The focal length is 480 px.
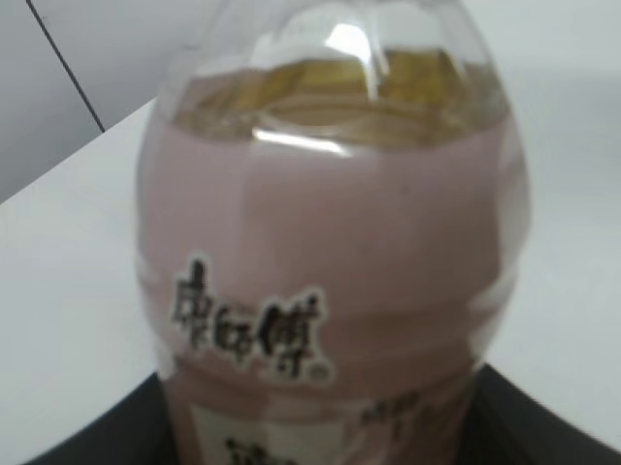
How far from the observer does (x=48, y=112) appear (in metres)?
0.472

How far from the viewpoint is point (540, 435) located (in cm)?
7.2

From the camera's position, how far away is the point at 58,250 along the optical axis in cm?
33.4

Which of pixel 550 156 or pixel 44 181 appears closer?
pixel 550 156

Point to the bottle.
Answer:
(330,272)

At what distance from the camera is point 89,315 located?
0.281 m

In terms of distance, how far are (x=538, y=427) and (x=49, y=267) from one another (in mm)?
324

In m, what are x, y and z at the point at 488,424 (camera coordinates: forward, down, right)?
(0.076, 0.033, 0.028)

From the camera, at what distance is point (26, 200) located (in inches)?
15.52

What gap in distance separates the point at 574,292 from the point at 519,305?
0.027 metres

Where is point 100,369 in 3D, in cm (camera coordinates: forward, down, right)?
(25.0, 8.0, -10.9)

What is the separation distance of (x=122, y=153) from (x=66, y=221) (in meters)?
0.088

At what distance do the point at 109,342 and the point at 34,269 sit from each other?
0.103 m

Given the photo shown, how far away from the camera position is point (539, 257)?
0.248m

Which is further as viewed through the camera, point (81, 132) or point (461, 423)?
point (81, 132)

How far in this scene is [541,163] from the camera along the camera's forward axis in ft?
0.988

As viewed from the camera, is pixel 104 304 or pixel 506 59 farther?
pixel 506 59

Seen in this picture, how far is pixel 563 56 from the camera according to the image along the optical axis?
0.389 metres
